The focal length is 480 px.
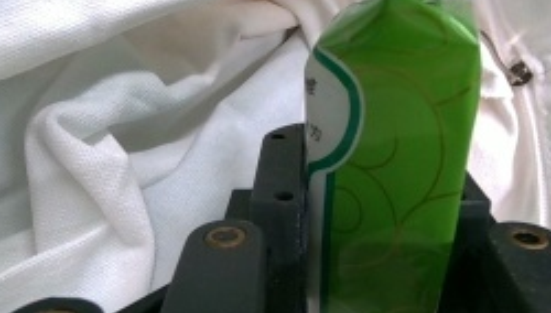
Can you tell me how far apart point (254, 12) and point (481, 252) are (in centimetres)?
13.8

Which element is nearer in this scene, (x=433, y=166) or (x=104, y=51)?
(x=433, y=166)

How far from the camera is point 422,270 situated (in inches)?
2.99

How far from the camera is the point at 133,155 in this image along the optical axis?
15.0cm

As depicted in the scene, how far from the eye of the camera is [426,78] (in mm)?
63

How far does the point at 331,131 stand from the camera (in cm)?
6.9

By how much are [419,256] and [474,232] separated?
0.012 metres

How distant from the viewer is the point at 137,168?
0.488 feet

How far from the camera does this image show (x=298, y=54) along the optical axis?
0.202 meters

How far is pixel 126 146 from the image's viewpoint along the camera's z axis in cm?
14.8

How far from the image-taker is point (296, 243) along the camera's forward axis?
80mm

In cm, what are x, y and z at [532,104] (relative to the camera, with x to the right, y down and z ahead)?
(10.5, -2.1, 18.6)

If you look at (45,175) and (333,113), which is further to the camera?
(45,175)

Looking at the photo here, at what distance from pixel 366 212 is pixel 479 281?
0.076 ft

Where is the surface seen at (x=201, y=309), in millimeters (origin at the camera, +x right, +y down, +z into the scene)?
(-9, 19, 61)

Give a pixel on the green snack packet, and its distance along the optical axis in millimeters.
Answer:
(395, 177), 70 millimeters

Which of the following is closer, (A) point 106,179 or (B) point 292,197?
(B) point 292,197

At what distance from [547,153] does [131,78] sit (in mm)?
156
